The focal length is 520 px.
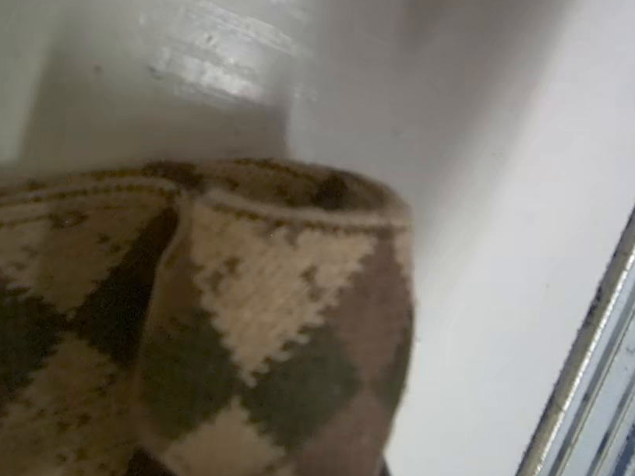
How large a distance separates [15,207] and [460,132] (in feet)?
0.298

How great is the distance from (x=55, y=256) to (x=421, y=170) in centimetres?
7.6

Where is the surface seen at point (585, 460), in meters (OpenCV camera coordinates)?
(0.103, 0.078, 0.222)

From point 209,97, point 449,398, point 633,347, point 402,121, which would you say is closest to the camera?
point 209,97

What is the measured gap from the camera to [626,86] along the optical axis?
14.7 cm

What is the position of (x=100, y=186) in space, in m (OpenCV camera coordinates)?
(-0.033, -0.007, 0.076)

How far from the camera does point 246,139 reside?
0.091m

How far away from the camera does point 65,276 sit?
76mm

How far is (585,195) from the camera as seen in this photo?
0.158 meters

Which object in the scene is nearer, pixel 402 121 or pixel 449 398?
pixel 402 121

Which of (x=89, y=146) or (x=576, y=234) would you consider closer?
(x=89, y=146)

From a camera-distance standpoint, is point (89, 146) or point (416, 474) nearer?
point (89, 146)

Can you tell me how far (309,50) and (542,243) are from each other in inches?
3.83

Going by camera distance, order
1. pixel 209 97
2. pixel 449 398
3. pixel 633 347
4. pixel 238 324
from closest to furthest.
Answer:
1. pixel 238 324
2. pixel 209 97
3. pixel 449 398
4. pixel 633 347

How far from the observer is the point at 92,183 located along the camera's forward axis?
3.02 inches

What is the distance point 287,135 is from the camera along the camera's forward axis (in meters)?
0.095

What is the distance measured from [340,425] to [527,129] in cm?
9.3

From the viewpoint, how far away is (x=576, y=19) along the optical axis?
0.411ft

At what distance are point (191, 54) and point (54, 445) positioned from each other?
0.061 meters

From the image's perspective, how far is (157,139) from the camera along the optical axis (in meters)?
0.083

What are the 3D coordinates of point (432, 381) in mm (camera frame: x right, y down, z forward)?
(31, 35, 152)

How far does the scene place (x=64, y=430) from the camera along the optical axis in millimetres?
85
